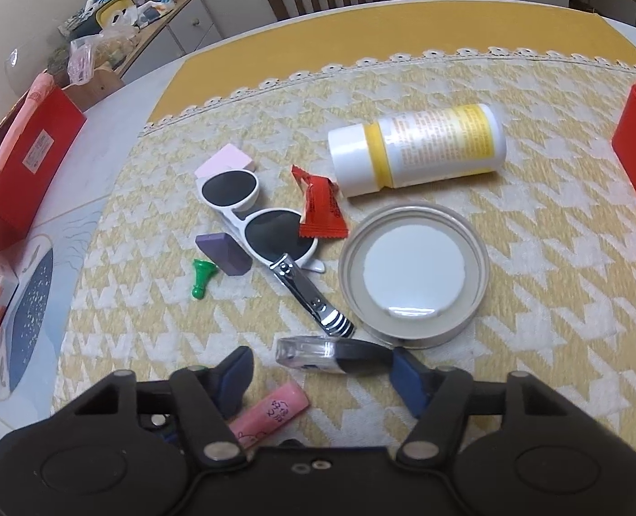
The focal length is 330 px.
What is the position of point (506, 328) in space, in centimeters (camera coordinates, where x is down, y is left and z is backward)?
(3.6, -9.9, -15.6)

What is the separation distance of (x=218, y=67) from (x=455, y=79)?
309mm

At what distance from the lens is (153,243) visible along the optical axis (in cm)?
26.2

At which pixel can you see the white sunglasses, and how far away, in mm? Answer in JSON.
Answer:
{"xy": [256, 218], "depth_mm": 210}

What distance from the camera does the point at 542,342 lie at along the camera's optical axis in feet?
0.477

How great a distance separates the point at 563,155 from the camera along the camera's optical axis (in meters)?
0.192

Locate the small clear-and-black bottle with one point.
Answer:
[332,355]

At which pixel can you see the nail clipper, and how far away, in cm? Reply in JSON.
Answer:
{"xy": [311, 299], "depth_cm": 17.7}

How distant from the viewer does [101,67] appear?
482 mm

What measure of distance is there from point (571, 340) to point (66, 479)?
0.684ft

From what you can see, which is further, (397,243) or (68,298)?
(68,298)

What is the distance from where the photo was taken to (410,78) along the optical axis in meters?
0.270

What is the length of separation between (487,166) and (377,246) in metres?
0.088

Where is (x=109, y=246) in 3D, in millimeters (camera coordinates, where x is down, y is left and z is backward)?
(-13, 201, -282)

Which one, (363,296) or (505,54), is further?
(505,54)

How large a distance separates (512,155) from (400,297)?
0.142 metres

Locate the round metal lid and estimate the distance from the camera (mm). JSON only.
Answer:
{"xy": [413, 277], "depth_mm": 164}

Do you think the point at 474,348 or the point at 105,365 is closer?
the point at 474,348

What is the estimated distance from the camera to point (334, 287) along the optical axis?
19.4 centimetres

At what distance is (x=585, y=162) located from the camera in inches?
7.23

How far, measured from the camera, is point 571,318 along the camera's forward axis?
0.475 feet
